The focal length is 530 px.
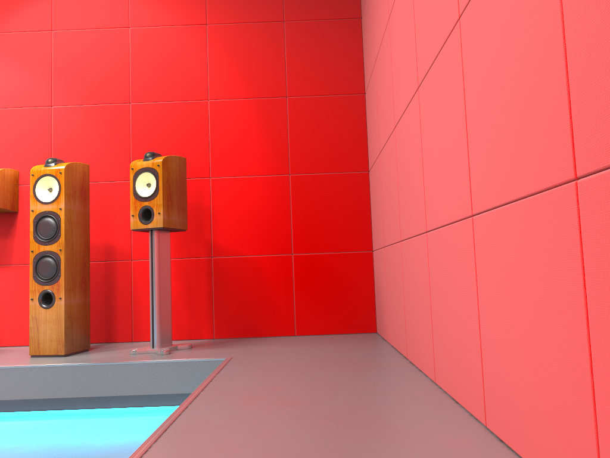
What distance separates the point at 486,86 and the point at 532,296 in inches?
18.7

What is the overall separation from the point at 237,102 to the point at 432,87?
6.39 ft

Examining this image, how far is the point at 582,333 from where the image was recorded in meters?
0.78

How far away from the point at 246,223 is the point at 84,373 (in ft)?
4.20

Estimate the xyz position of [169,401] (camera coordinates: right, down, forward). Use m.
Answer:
(-0.67, 0.86, 2.63)

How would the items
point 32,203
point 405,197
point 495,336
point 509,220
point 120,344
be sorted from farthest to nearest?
point 120,344, point 32,203, point 405,197, point 495,336, point 509,220

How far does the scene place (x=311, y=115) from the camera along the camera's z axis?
3.35 meters

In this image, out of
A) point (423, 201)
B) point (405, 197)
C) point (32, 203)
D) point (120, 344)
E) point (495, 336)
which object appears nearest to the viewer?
point (495, 336)

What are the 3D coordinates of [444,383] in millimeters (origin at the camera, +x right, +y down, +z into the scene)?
(427, 473, 1622)

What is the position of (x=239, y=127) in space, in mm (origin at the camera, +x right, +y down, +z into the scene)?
(-417, -640, 3346)

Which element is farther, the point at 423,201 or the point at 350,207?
the point at 350,207

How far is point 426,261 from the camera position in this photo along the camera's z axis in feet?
5.89

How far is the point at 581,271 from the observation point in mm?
778

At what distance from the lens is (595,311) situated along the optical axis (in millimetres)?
745

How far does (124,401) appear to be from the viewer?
8.63ft

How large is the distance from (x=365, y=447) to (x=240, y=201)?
7.63 ft

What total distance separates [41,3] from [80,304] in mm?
2014

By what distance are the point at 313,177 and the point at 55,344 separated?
1728mm

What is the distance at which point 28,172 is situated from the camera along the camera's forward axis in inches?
131

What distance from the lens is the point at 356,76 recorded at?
3.37 meters

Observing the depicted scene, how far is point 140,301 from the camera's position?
3.26 m

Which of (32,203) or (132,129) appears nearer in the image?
(32,203)

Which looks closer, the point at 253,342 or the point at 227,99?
the point at 253,342
